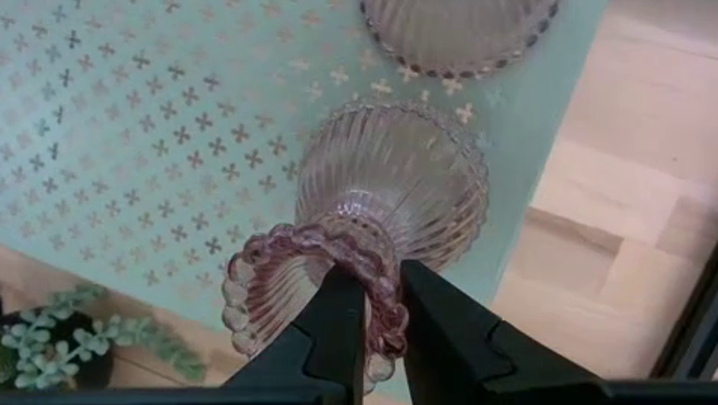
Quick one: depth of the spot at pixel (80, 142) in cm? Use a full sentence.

The spot at pixel (80, 142) is at a depth of 20.0 cm.

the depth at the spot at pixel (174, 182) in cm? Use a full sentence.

Relative to the camera, the spot at pixel (174, 182) sits at a depth of 19.6 cm.

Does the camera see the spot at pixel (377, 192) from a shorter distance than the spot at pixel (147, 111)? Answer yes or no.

Yes

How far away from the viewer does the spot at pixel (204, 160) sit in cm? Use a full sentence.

The distance from the camera to the spot at pixel (204, 160) comes out to 19.3 cm.

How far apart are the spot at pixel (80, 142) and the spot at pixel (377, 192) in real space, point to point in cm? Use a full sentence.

Between the spot at pixel (80, 142) and the spot at pixel (377, 192), the distance is 14.1 cm.

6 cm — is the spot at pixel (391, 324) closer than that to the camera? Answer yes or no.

No

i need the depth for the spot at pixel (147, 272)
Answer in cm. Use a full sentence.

Relative to the camera, the spot at pixel (147, 272) sits at a depth of 20.5 cm.

